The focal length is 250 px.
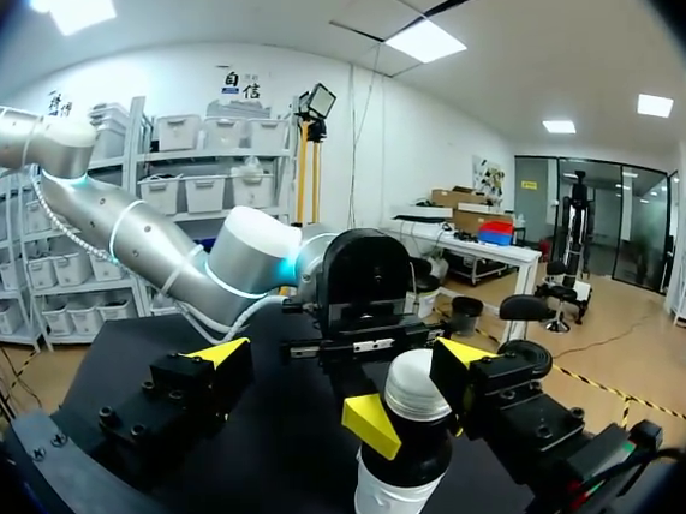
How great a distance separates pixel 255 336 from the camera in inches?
17.99

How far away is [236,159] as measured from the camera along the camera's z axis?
1625 millimetres

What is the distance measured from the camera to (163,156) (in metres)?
1.183

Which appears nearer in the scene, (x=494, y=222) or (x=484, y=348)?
(x=484, y=348)

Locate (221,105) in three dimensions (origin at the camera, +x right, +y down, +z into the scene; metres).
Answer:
(-1.005, -1.260, 1.643)

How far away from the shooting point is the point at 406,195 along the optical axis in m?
2.807

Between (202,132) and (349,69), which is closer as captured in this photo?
(202,132)

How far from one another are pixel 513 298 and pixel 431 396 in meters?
1.306

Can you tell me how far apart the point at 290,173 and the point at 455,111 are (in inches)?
112.30

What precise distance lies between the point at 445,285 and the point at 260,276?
3.017 m

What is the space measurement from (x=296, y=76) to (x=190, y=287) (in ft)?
7.704

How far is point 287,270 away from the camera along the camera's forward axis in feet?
1.005

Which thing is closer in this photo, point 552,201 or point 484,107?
point 484,107

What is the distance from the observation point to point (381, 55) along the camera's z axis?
189.3 cm

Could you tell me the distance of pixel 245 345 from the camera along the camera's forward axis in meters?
0.106

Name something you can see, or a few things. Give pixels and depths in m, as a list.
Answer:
- cap [417, 388]: 0.107 m

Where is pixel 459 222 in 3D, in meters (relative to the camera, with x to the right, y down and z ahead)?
(1.345, -0.400, 2.691)

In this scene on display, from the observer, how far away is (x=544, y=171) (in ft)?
11.937
